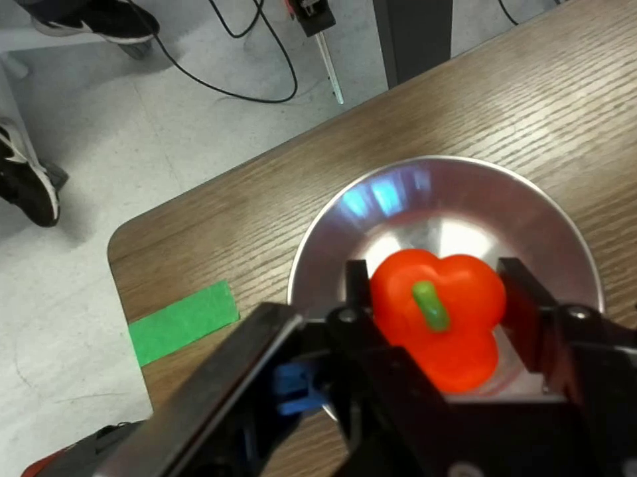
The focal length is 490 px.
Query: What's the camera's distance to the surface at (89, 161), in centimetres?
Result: About 107.4 centimetres.
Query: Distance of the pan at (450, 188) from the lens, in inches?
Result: Close to 9.1 inches.
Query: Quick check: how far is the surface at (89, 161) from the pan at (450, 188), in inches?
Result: Looks like 40.0 inches.
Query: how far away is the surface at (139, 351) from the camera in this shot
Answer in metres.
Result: Roughly 0.261 metres.
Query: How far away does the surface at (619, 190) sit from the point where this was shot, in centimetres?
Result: About 22.7 centimetres from the camera.
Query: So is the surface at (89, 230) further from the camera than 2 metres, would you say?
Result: No
